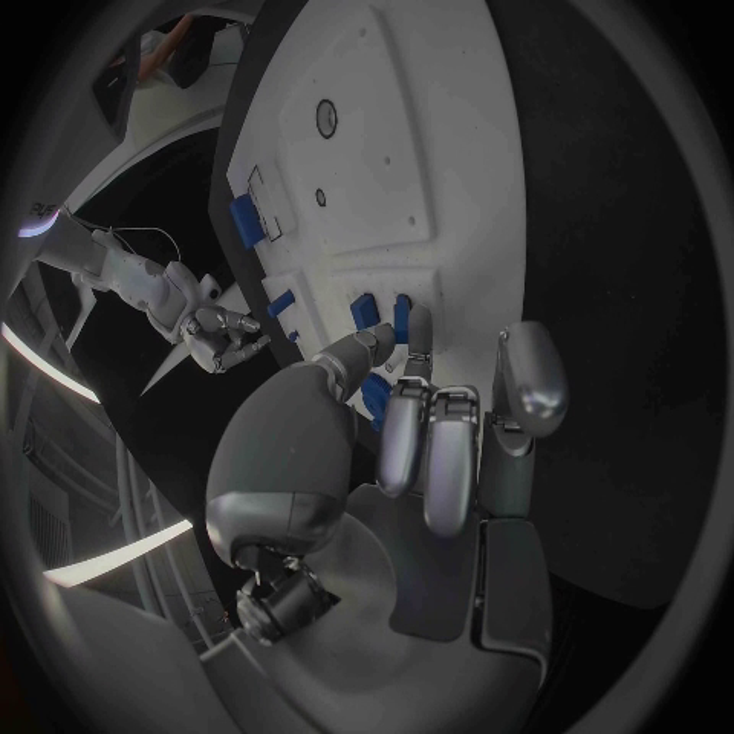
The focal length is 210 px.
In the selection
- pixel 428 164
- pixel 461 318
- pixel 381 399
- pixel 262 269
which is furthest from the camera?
pixel 262 269

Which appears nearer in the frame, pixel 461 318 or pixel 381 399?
pixel 461 318

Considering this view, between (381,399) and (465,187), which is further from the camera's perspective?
(381,399)

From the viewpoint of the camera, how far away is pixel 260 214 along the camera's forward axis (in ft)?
0.70

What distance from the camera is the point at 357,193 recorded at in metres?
0.12

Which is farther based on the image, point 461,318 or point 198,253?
point 198,253

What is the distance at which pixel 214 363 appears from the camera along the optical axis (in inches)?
13.08

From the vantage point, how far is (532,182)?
0.07m

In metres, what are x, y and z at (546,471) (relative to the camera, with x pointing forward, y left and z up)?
(0.135, -0.153, -0.073)

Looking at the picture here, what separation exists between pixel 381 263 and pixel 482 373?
9.9 centimetres

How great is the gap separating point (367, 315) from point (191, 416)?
57.70 inches

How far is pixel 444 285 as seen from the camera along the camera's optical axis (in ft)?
0.41

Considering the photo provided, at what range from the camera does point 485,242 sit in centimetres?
9.3

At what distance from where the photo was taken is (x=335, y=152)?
0.11 metres

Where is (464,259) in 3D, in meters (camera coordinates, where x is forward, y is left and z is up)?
(0.106, -0.053, 0.050)

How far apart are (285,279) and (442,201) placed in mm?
224

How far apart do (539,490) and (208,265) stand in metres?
1.69

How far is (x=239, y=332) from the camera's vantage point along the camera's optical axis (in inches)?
14.17

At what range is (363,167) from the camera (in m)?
0.10

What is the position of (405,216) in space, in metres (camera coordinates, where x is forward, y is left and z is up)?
(0.106, -0.020, 0.069)

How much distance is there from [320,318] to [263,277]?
195 millimetres

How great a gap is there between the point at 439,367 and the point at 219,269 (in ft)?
5.13

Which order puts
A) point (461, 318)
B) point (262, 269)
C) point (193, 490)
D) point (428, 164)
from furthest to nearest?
1. point (193, 490)
2. point (262, 269)
3. point (461, 318)
4. point (428, 164)
